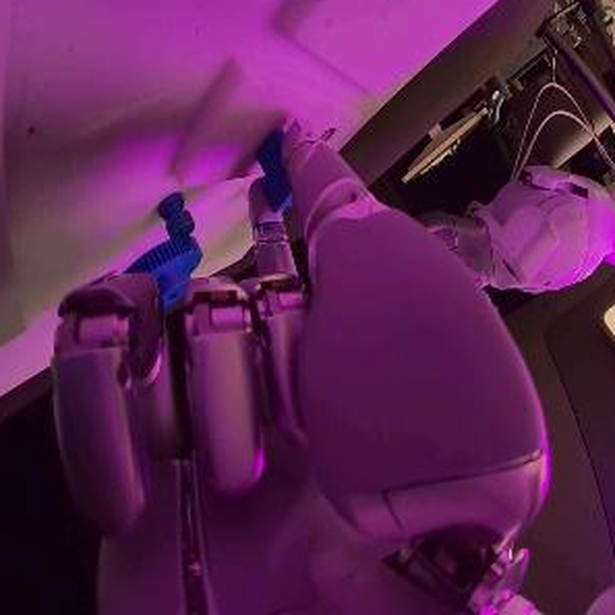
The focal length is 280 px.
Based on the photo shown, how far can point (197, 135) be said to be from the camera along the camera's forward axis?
9.0cm

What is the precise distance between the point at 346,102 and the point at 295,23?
0.08 meters

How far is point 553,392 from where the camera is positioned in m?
1.42

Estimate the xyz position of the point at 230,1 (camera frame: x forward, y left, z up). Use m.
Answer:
(0.055, 0.023, 0.065)

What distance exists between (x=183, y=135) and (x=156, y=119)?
16 mm

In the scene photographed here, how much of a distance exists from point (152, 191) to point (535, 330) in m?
2.73

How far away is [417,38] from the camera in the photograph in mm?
114

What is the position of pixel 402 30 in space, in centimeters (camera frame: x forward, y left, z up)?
(9.9, -4.4, 10.4)

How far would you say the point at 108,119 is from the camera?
0.202 ft

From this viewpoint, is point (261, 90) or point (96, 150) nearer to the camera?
point (96, 150)

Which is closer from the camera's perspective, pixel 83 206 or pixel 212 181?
pixel 83 206

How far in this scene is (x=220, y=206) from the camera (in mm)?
169

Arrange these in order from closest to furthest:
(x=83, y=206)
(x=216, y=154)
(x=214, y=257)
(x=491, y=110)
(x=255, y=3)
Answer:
(x=255, y=3) < (x=83, y=206) < (x=216, y=154) < (x=214, y=257) < (x=491, y=110)

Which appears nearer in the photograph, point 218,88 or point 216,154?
point 218,88

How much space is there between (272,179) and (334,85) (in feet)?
0.16

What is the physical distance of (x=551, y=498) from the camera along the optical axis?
1025 mm

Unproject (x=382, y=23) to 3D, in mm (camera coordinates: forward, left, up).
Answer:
(87, -29, 92)

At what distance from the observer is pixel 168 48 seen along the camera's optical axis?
0.06m

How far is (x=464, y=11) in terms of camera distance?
0.363 ft

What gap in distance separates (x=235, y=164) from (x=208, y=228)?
0.08 m

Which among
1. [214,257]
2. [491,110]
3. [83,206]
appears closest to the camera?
[83,206]

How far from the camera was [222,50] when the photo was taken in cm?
6.9

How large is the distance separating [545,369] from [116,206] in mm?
2398
